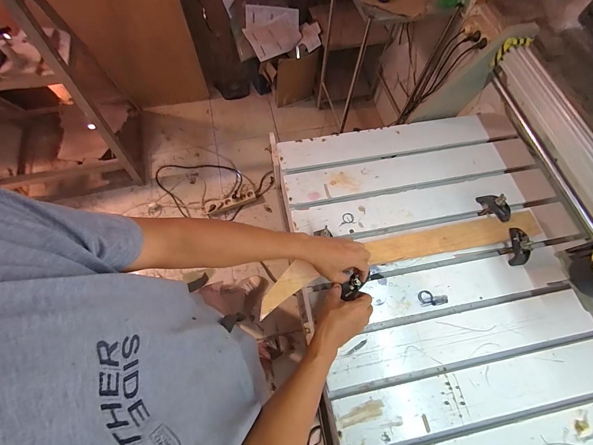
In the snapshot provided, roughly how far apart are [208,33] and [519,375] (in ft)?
6.510

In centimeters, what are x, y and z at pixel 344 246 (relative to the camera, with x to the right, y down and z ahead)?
(9.0, 4.5, 50.7)

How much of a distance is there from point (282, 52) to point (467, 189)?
123.4cm

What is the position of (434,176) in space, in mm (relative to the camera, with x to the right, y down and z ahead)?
(367, -123, 722)

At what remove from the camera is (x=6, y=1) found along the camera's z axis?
874mm

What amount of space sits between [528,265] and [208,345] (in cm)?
71.8

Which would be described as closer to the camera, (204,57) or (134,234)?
(134,234)

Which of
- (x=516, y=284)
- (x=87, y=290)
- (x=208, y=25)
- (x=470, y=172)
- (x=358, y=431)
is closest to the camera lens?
(x=87, y=290)

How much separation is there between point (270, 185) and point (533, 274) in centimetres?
124.6

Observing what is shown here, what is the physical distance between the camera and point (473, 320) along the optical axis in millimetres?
586

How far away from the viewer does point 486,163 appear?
0.739 m

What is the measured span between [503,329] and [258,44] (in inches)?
61.72

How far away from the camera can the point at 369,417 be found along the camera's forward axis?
51.6 cm

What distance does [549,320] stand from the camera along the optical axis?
1.935ft

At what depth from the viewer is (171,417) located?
245 millimetres

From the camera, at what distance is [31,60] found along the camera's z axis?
1104 millimetres

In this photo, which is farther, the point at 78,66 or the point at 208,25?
the point at 208,25

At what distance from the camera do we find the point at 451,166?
736 millimetres

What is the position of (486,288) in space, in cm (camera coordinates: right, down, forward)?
(43.3, 14.9, 61.9)

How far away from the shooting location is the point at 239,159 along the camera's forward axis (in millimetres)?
1643

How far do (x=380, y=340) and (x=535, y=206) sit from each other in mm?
538

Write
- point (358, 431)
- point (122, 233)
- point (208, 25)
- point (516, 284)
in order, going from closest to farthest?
1. point (122, 233)
2. point (358, 431)
3. point (516, 284)
4. point (208, 25)

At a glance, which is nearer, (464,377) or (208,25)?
(464,377)
